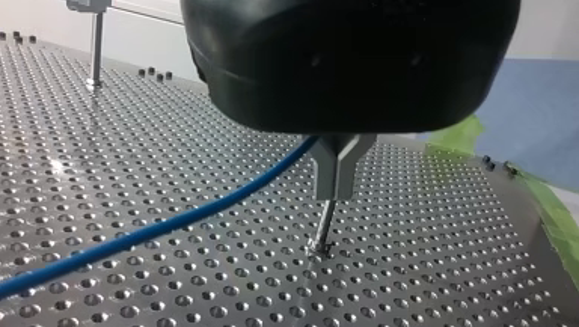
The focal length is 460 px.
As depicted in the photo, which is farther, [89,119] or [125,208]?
[89,119]

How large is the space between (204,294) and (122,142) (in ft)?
0.754

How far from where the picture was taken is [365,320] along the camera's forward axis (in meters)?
0.263

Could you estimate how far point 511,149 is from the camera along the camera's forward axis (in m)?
0.857

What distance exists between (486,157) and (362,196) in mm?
311

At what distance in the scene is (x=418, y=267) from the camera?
333 mm

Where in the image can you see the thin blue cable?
(160, 228)

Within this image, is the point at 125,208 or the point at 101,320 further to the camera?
the point at 125,208

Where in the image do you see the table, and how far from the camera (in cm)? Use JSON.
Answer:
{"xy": [55, 163], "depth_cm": 36.8}

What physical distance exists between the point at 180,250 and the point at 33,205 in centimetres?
10.3

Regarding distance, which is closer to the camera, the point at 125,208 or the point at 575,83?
the point at 125,208

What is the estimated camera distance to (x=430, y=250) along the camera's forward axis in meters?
0.361

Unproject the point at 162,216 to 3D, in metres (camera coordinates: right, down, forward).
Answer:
(-0.090, 0.037, 0.325)

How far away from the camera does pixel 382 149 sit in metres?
0.599

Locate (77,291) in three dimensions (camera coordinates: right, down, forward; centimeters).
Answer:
(-10.9, 6.6, 23.7)

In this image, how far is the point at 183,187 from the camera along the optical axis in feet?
1.229

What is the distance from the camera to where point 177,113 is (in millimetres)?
560

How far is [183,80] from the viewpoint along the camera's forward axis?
724 millimetres

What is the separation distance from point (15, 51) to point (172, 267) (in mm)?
557
